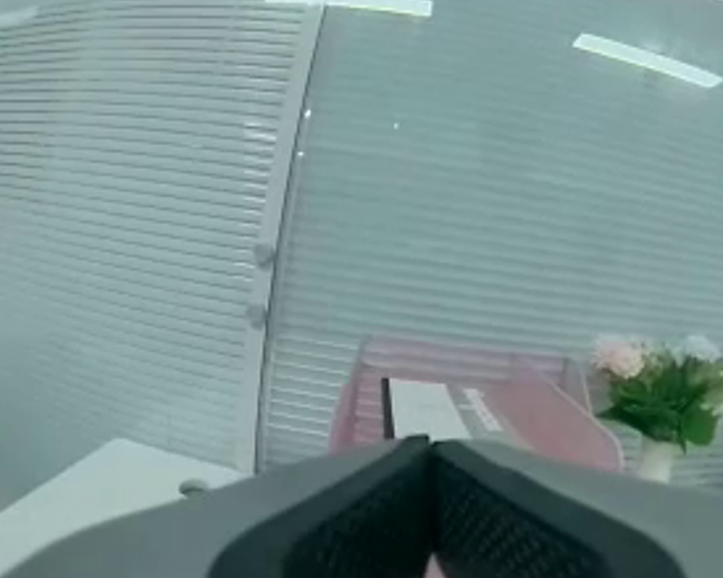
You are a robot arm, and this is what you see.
So how far away from us is the point at x=393, y=219 in this picture (cm)?
Answer: 62.4 cm
Please verify whether the lens is less than 80 cm from the organizer at x=500, y=382. Reply YES or NO.
Answer: YES
What distance is the point at x=471, y=403 from the camera at (cm)?
Answer: 47.3 cm
How far is the organizer at x=500, y=382 located from the point at x=674, y=3 (cm)?
Answer: 84.8 cm
What's the depth to the point at x=671, y=382 (cm)?
Answer: 45.2 cm
